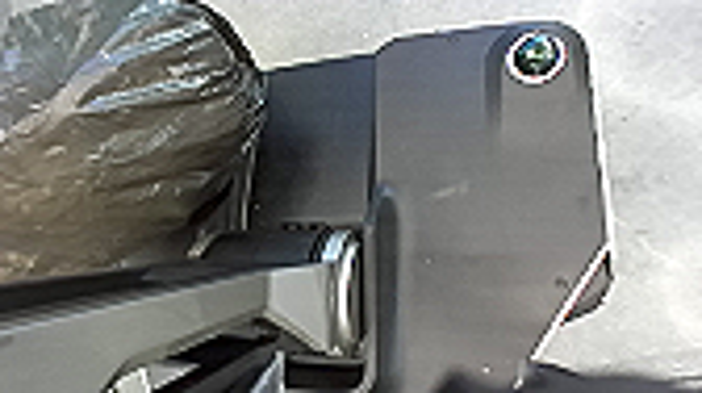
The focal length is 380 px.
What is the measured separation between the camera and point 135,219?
32.0cm

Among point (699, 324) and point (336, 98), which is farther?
point (699, 324)

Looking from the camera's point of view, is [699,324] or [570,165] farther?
[699,324]

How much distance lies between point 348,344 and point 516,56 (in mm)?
332

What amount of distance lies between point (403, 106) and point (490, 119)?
0.312 feet

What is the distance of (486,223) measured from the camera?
0.381 meters

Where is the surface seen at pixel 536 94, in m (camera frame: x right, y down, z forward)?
(0.192, -0.105, 0.388)

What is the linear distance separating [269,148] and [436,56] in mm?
237

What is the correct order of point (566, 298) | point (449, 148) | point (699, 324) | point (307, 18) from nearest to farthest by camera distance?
point (566, 298)
point (449, 148)
point (699, 324)
point (307, 18)

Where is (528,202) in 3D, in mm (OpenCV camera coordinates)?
(177, 6, 375)

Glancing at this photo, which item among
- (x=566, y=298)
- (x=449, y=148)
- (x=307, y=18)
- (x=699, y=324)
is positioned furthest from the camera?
(x=307, y=18)

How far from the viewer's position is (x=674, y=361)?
1.826 ft

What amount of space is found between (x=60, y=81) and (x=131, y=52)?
0.169ft

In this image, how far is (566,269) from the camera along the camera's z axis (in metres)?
0.354

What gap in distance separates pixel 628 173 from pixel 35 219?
2.443ft

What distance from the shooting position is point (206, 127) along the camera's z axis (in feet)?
1.044

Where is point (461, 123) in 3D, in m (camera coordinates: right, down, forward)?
(0.120, -0.079, 0.406)

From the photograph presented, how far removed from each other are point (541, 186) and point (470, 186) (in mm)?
67

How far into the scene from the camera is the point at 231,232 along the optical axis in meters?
0.376

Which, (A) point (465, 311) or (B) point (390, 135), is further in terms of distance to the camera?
(B) point (390, 135)

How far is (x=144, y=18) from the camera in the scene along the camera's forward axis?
28.7 centimetres

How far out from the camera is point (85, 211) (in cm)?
29.2

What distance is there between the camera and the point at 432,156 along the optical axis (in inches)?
16.05
